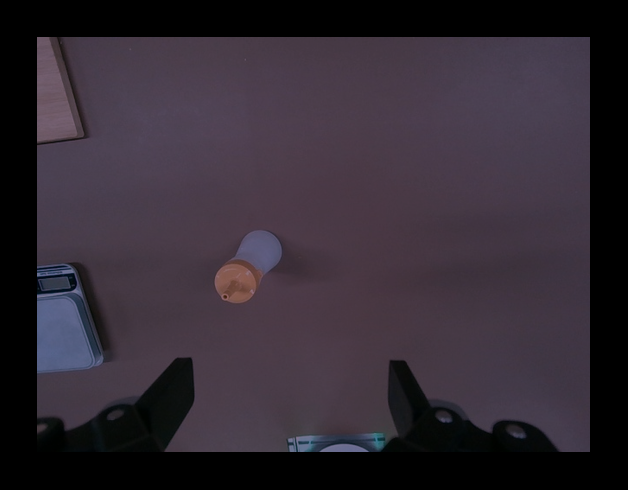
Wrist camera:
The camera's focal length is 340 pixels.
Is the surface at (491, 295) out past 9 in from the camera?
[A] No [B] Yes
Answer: B
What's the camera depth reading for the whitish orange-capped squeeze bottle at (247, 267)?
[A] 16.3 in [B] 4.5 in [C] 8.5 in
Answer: A
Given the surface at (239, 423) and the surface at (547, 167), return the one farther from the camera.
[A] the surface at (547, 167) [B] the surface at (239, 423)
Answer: B
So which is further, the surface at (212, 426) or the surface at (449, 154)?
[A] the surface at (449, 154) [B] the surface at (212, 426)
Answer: B
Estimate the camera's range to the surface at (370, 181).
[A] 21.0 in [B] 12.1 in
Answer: A
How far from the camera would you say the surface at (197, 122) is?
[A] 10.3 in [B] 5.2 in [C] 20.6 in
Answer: C
